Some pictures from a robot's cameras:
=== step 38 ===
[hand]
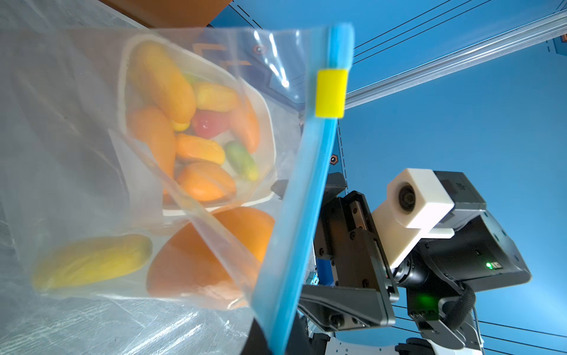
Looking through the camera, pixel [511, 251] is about 0.168 meters away.
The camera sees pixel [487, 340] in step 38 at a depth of 0.596 meters.
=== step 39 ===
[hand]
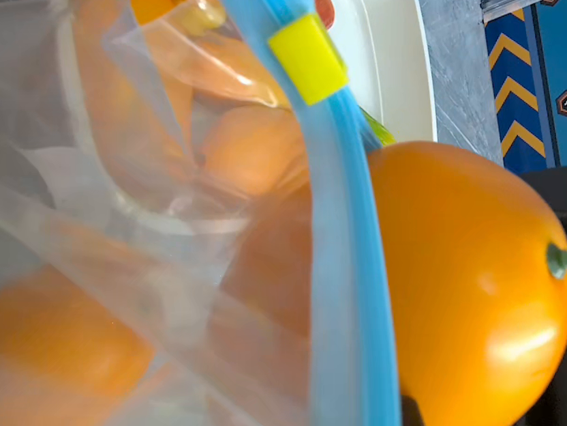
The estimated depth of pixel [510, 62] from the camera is 0.797 meters.
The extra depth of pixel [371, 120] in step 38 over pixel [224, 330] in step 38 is 0.364 meters.
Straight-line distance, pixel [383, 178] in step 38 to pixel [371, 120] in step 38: 0.224 meters.
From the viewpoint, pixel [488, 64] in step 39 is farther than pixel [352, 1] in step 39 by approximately 0.237 meters.
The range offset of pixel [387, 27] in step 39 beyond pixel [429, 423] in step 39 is 0.416 meters.
